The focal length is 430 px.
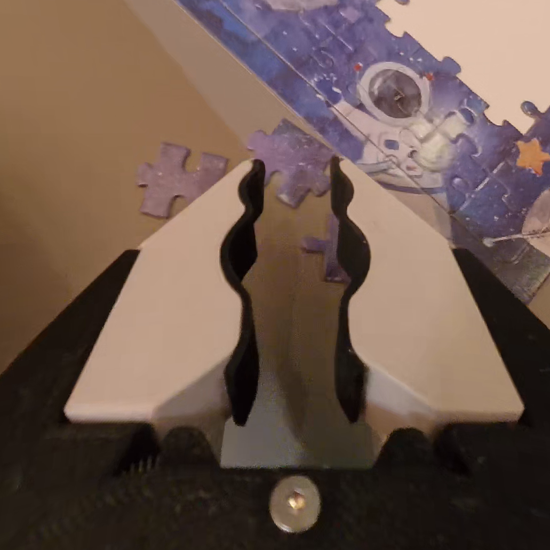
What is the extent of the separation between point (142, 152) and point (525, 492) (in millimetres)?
163

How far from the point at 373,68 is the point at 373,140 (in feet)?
0.12

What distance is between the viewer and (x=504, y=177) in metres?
0.18

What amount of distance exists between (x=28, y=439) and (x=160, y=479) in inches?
0.89

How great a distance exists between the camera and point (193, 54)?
0.18 m

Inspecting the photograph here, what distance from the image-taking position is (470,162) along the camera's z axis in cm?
17.9

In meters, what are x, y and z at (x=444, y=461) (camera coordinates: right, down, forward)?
(0.025, 0.027, 0.068)

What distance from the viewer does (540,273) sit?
0.17 metres

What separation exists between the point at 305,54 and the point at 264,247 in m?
0.09

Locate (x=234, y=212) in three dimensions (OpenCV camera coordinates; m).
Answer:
(-0.010, -0.017, 0.107)

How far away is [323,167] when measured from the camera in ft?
0.58

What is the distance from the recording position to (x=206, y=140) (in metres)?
0.17

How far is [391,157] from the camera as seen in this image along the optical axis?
178mm

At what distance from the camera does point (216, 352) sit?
0.08 m

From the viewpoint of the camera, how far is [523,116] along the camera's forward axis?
7.20 inches

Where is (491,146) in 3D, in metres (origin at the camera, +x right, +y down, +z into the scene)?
(0.097, -0.059, 0.180)
